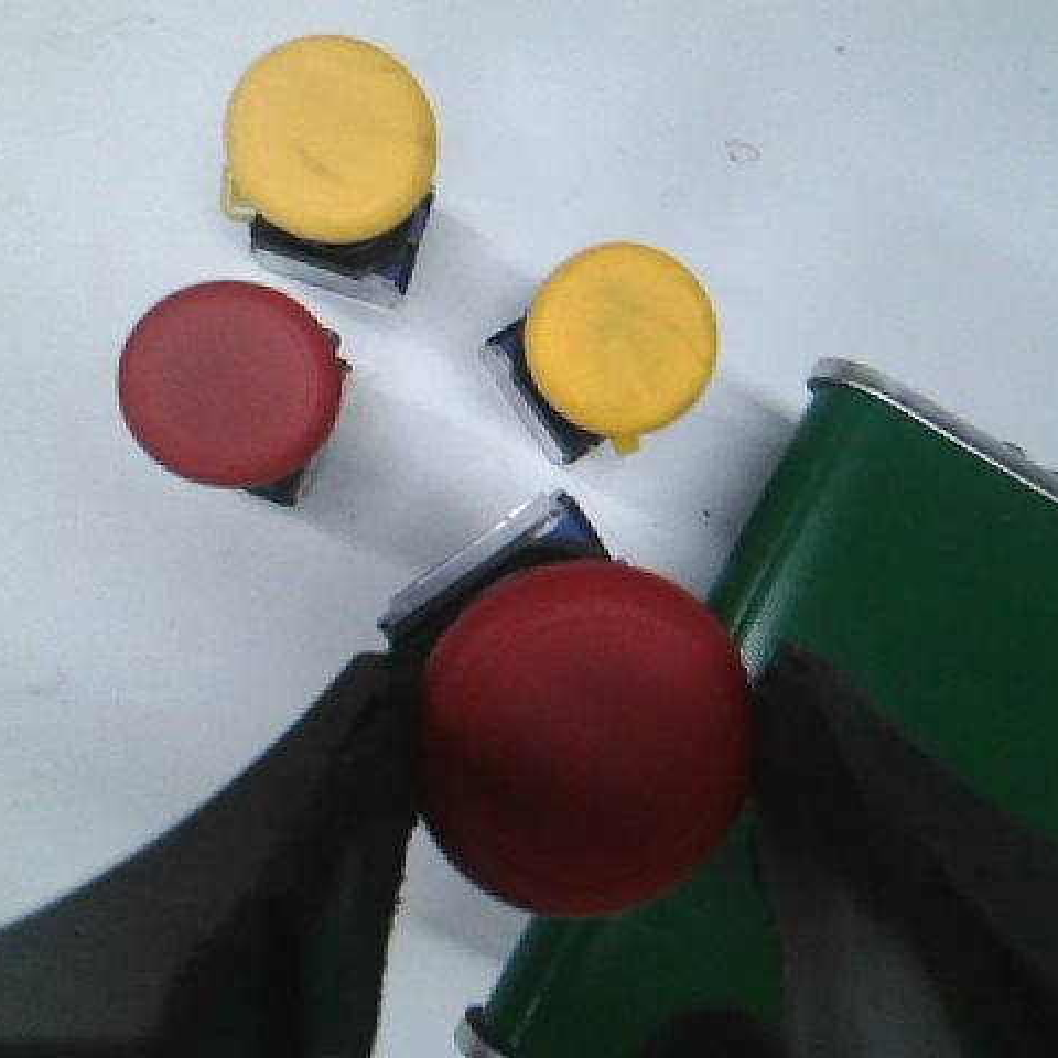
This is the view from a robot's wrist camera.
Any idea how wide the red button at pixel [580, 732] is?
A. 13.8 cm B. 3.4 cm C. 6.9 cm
B
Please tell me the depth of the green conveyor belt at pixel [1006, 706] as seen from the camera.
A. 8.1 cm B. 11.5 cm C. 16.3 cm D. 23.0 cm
D
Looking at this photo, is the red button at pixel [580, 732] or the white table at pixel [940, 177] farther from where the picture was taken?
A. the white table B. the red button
A
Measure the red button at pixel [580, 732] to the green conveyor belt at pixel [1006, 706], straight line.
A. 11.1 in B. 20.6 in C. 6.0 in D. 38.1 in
C
